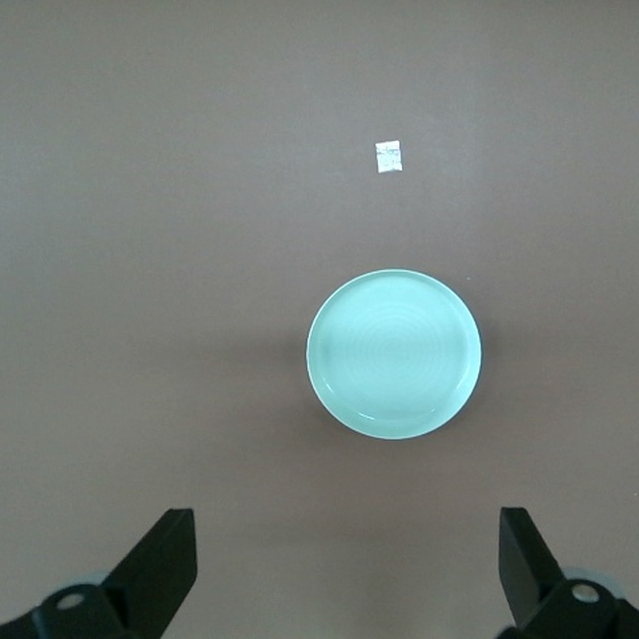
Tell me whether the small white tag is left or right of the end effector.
Right
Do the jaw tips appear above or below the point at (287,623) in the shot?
Above
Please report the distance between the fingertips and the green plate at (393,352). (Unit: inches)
About 15.7 inches
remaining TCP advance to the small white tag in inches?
About 15.0 inches
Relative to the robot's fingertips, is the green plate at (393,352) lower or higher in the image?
Higher
